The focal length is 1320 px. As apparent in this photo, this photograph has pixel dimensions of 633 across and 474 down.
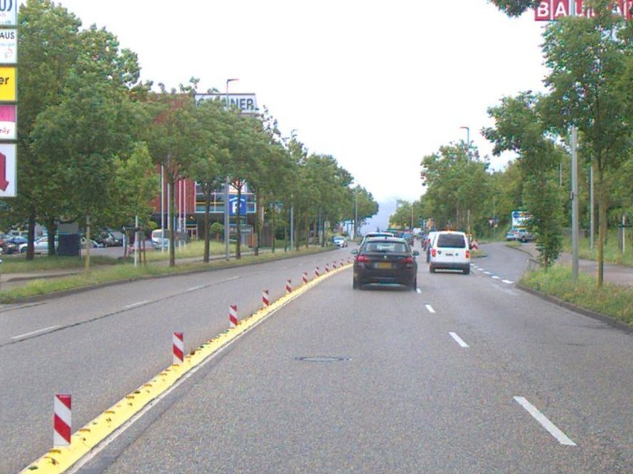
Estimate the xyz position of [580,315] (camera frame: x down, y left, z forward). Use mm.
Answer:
(1574, -5556, 27580)

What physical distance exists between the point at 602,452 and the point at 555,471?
3.45ft

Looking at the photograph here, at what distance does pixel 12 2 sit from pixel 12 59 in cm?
252

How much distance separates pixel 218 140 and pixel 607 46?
32697 millimetres

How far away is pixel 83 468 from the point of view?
8679 mm

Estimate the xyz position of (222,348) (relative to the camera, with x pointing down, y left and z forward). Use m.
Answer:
(1.42, 1.27, 17.73)

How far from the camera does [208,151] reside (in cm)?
6078

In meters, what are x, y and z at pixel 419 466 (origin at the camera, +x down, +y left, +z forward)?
(1.47, -0.69, 8.82)

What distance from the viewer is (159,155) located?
201 feet

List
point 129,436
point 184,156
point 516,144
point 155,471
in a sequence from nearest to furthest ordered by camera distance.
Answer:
point 155,471, point 129,436, point 516,144, point 184,156

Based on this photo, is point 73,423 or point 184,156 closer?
point 73,423

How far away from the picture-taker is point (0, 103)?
2583 inches

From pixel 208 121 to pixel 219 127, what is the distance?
0.58 metres

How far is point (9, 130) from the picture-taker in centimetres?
6047

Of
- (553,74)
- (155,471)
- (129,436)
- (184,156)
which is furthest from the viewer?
(184,156)

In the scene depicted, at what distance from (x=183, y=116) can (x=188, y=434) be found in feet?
172

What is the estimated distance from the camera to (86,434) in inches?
361

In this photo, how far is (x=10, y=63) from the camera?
60458 millimetres

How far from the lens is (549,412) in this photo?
11.7 metres

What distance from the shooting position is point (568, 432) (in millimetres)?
10511

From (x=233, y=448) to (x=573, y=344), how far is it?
10599 mm

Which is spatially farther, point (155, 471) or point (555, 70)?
point (555, 70)
